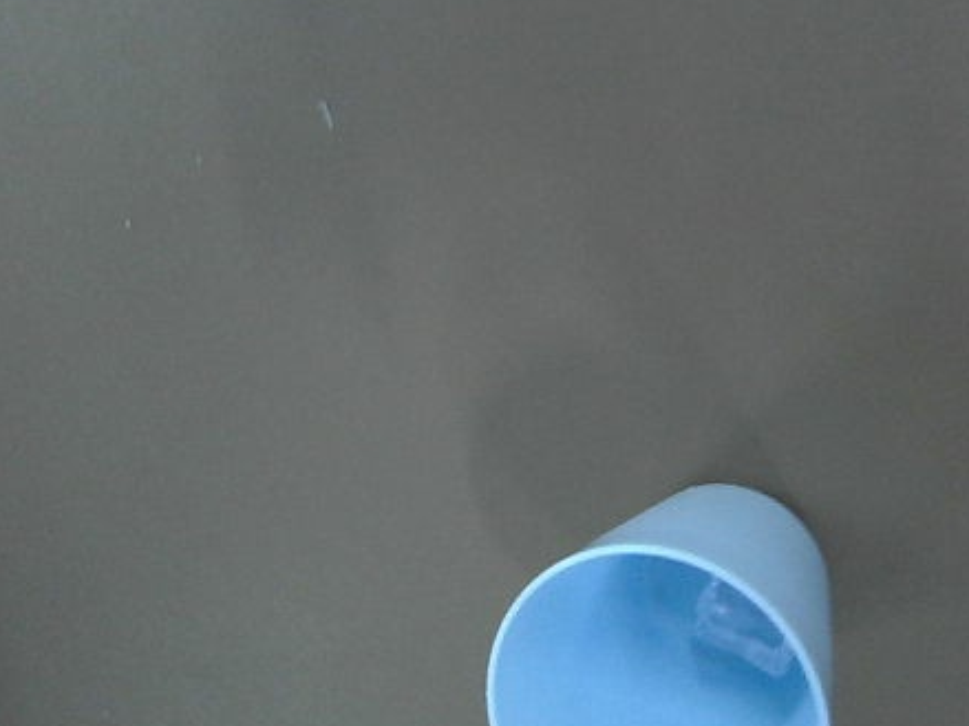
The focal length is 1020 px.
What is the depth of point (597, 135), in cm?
29.6
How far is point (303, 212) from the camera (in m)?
0.33
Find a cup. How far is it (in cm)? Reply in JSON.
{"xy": [663, 663], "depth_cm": 28.7}
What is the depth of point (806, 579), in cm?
24.6
